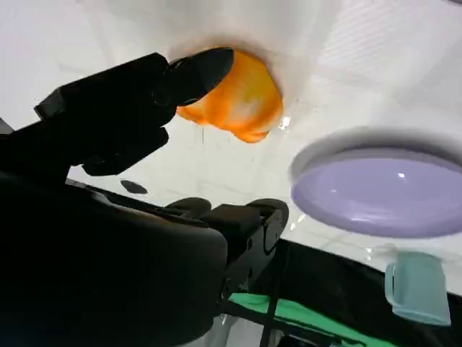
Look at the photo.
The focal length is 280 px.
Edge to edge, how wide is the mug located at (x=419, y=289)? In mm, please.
90 millimeters.
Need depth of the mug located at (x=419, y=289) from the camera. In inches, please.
17.3 inches.
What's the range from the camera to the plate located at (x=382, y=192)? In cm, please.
33.3 centimeters.
